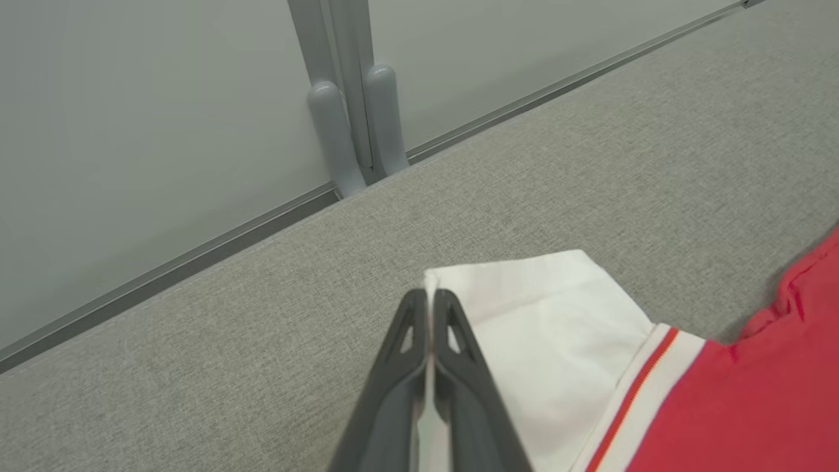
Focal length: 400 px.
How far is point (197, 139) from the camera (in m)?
0.417
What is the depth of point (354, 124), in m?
0.503
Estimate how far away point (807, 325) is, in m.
0.192
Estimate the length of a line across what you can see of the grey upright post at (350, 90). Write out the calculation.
Real span ≈ 10.7 cm
Endpoints: (307, 99), (396, 82)
Apparent span = √((396 − 307)² + (99 − 82)²) = 91 px
